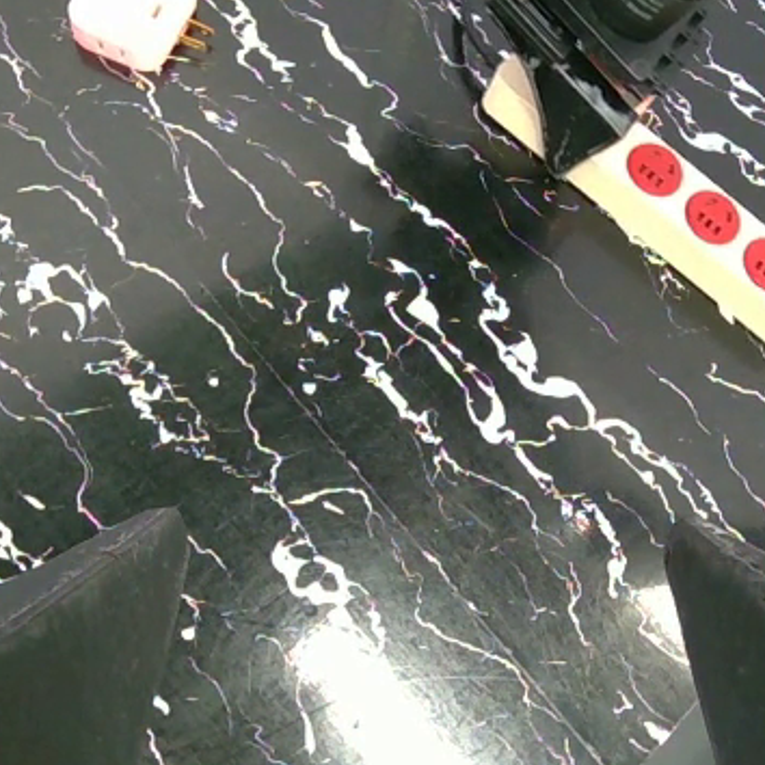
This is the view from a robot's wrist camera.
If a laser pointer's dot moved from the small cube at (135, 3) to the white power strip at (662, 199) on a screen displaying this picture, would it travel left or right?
Right.
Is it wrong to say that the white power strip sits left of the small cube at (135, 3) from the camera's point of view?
Yes.
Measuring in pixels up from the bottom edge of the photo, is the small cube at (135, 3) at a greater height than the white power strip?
Yes.
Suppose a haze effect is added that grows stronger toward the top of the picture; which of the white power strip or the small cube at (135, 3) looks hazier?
The small cube.
